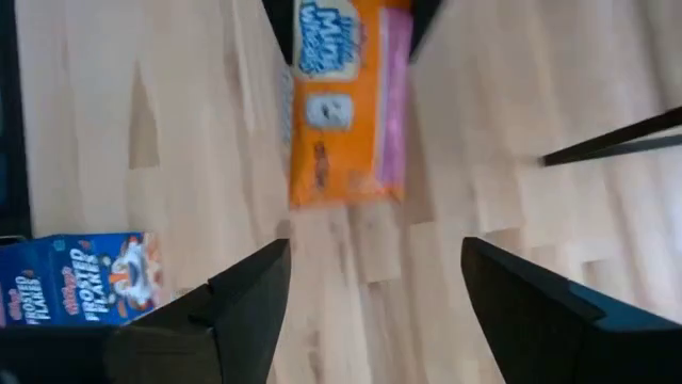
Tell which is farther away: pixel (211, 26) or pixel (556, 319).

pixel (211, 26)

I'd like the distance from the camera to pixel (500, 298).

8.3 cm

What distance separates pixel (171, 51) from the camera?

36.3 cm

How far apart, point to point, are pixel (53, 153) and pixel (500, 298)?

44.1 cm

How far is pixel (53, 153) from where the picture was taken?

35.4 cm

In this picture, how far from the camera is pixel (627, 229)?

34.6 cm

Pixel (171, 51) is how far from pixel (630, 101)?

48.4 cm

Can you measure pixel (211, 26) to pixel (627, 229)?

47.8 cm

